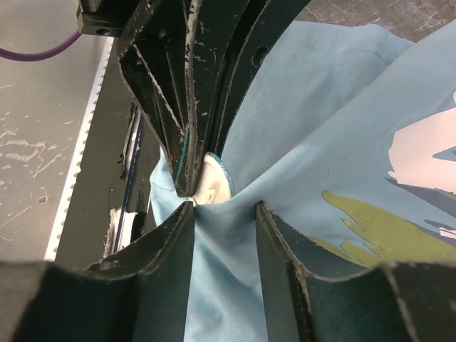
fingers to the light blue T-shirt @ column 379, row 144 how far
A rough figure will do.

approx. 0.10 meters

